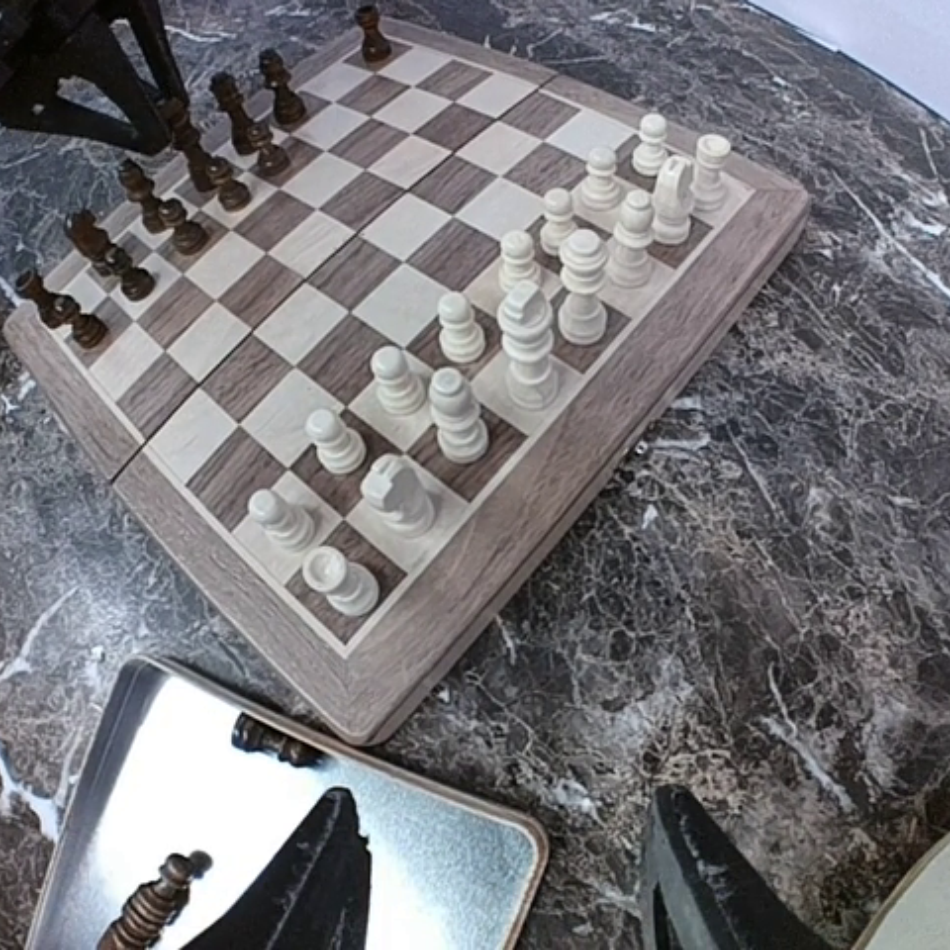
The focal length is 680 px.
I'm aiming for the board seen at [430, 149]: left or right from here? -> left
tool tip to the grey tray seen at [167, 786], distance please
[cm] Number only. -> 18.5
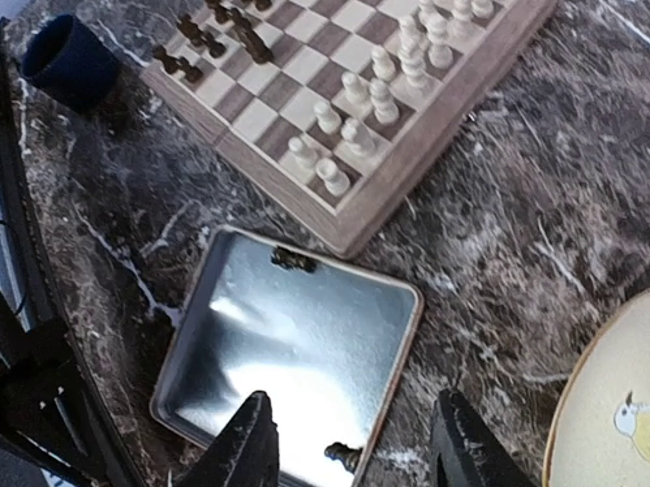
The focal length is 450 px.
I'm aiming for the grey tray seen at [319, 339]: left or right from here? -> left
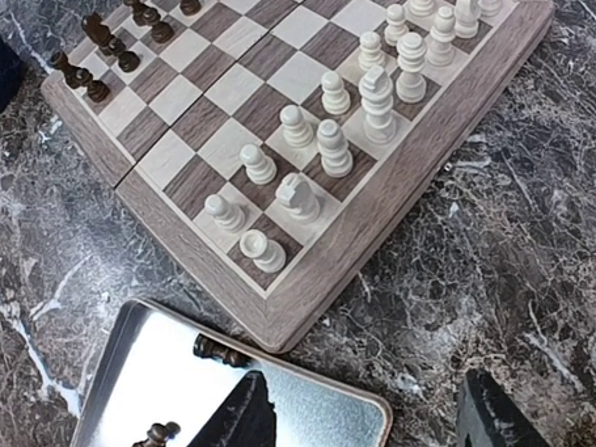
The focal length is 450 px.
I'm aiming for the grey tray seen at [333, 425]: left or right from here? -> left
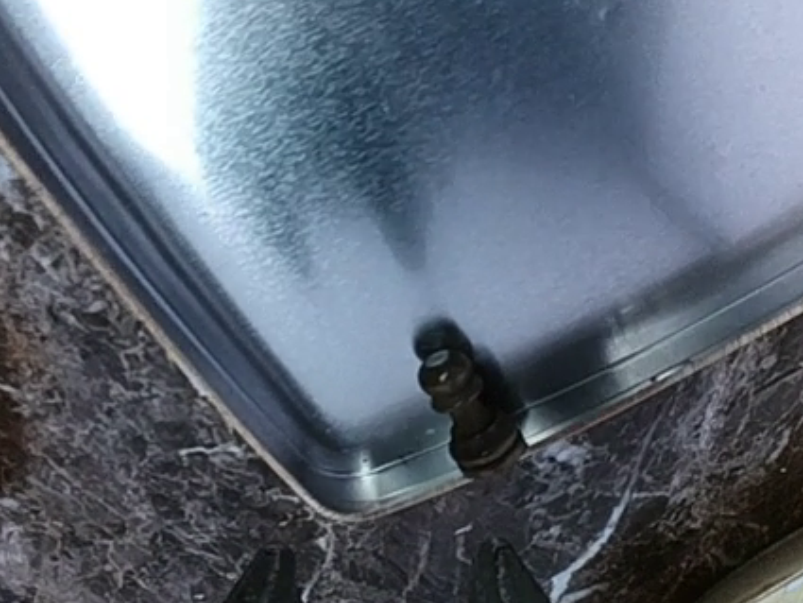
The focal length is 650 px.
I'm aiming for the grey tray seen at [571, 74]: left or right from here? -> right
